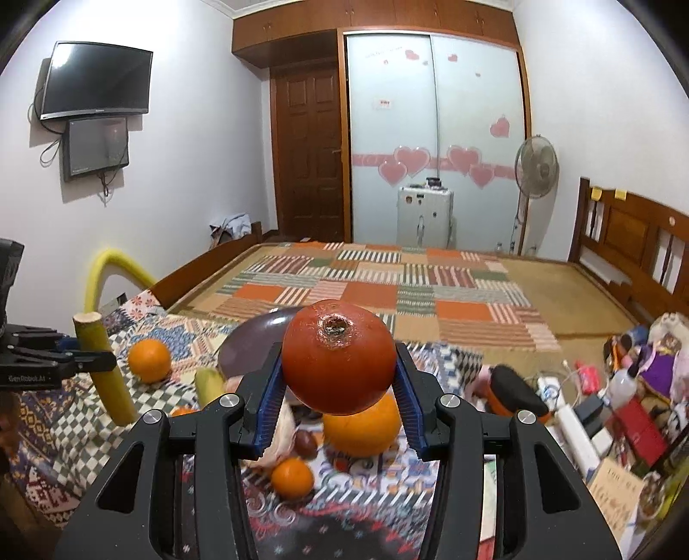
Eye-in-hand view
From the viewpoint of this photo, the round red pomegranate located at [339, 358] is 9 centimeters away.
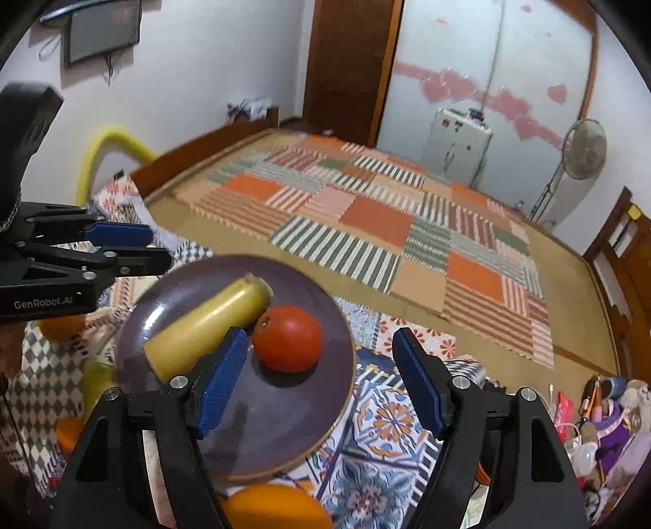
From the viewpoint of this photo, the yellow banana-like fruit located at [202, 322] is 17 centimeters away.
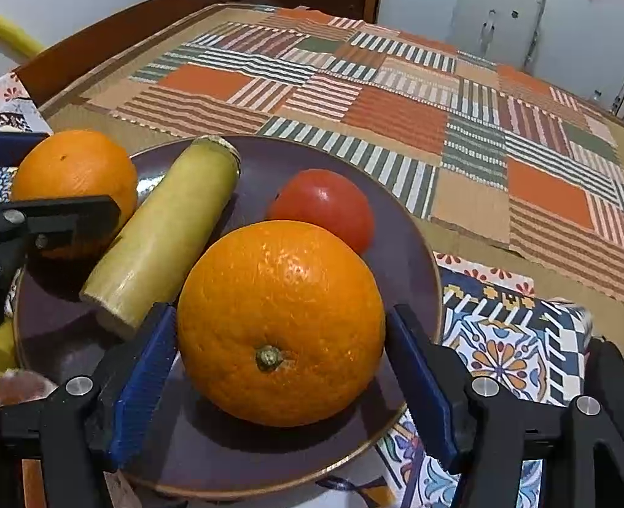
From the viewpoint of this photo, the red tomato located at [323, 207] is 15 centimeters away.
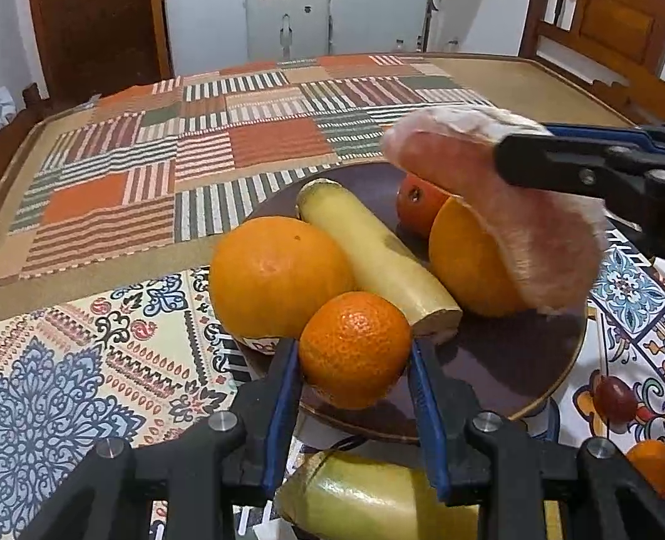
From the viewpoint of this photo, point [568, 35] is 108 centimeters away.
